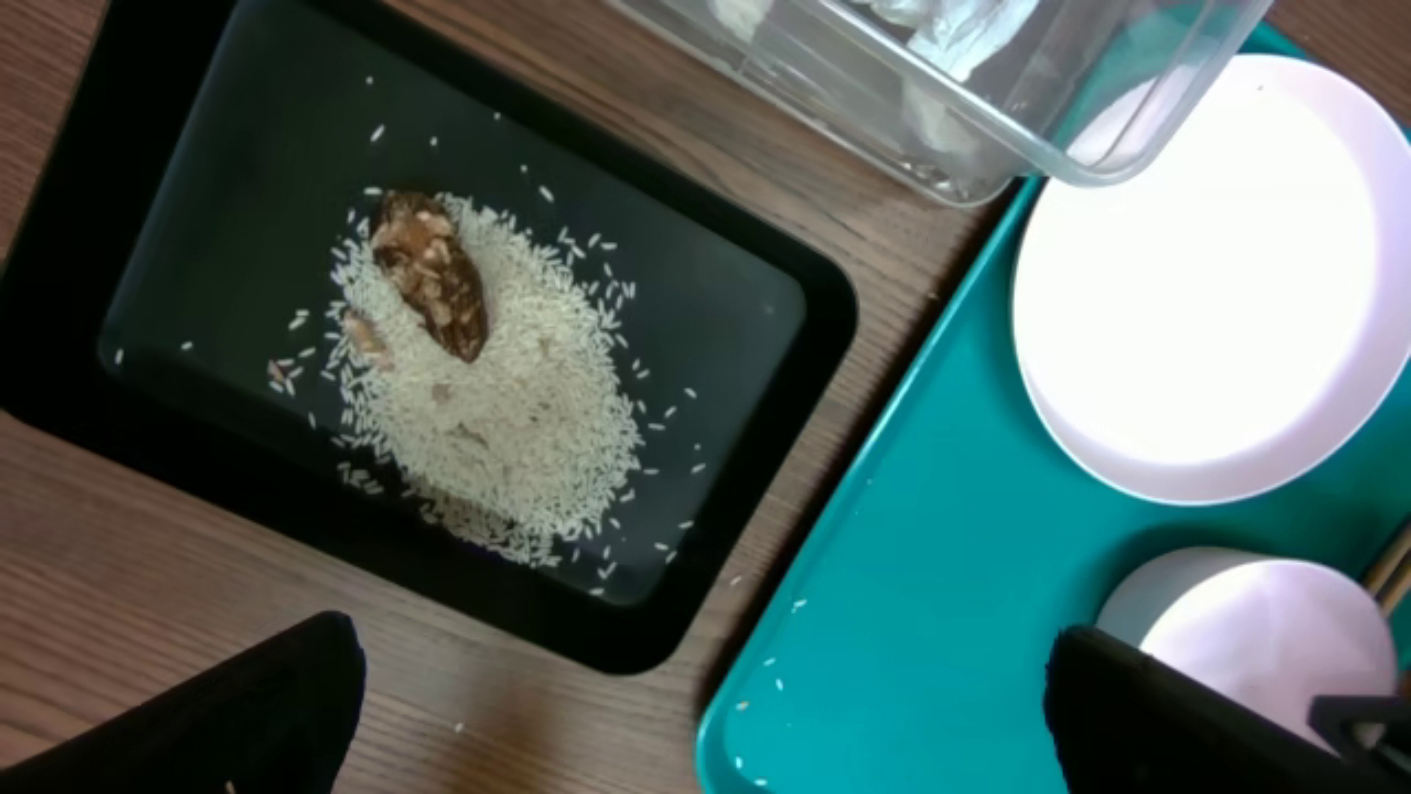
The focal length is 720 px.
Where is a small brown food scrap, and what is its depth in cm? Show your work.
Pixel: (424, 261)
Edges: (389, 192), (476, 359)
Size in the image = sqrt((476 - 389)^2 + (359 - 192)^2) = 188 px
Physical size: about 6.9 cm
Depth = focal length * physical size / size in the image = 720 * 6.9 / 188 = 26.4 cm
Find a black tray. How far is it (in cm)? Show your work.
Pixel: (217, 157)
Edges: (55, 148), (779, 463)
Size in the image = sqrt((779 - 55)^2 + (463 - 148)^2) = 790 px
Physical size: about 28.4 cm
Depth = focal length * physical size / size in the image = 720 * 28.4 / 790 = 25.9 cm
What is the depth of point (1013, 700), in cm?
35.2
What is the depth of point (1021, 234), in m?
0.292
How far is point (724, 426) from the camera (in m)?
0.308
